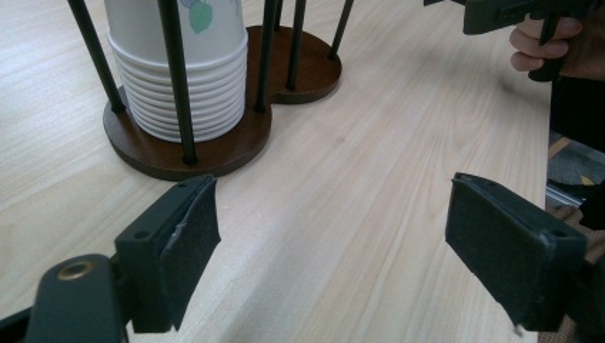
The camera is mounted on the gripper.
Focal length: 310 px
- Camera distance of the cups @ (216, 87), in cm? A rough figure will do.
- The camera is 17 centimetres from the cups @ (216, 87).
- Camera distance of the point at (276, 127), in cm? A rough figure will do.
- The camera is 23 centimetres from the point at (276, 127).
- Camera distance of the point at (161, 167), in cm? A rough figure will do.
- The camera is 18 centimetres from the point at (161, 167).
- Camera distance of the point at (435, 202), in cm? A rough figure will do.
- The camera is 21 centimetres from the point at (435, 202).
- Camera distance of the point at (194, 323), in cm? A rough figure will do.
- The camera is 14 centimetres from the point at (194, 323).
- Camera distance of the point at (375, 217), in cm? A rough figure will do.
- The camera is 19 centimetres from the point at (375, 217).
